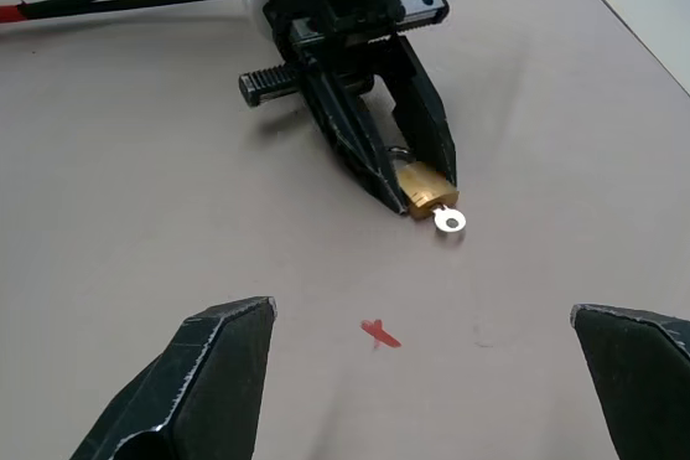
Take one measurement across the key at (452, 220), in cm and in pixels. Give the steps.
Real span ≈ 1.3 cm
Endpoints: (434, 220), (465, 220)
Span in pixels = 465 - 434 = 31 px
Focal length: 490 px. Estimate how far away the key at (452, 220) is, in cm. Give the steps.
Depth = focal length × real span / span in pixels = 490 × 1.3 / 31 = 20.5 cm
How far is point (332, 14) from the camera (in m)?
0.196
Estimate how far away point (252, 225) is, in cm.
20.5
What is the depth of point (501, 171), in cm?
22.5
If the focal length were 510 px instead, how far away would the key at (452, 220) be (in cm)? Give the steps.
Depth = focal length × real span / span in pixels = 510 × 1.3 / 31 = 21.4 cm
